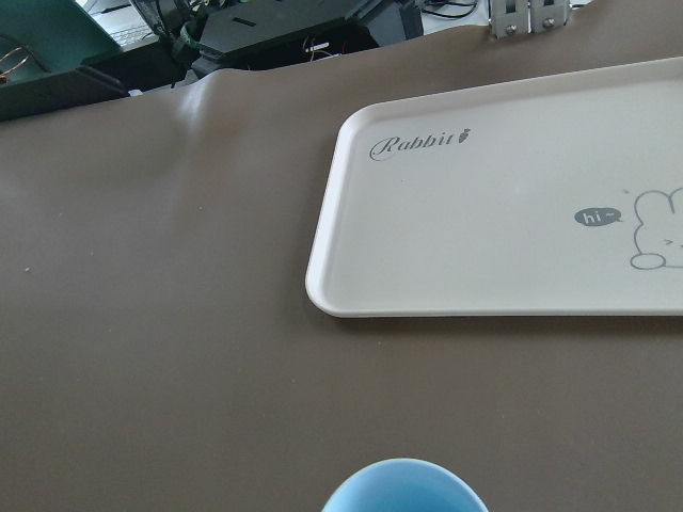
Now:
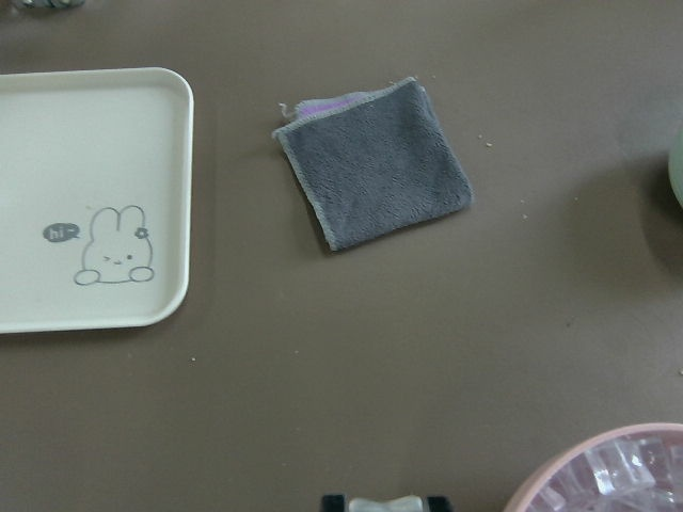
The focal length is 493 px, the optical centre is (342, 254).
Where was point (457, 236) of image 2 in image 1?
out of view
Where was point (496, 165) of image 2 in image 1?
out of view
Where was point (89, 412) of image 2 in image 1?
[571, 389]
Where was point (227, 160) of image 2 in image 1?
out of view
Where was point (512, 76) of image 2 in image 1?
out of view
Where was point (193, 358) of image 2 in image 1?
out of view
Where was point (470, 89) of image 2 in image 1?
out of view
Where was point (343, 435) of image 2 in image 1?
out of view
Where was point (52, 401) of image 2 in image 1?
[516, 373]
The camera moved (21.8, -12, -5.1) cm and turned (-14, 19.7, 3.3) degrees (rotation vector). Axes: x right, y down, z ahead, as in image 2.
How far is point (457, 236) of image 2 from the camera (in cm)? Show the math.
In image 1: out of view, so can't triangulate
Depth ≈ 40.1 cm
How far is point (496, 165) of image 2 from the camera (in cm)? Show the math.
In image 1: out of view, so can't triangulate
Depth ≈ 42.3 cm
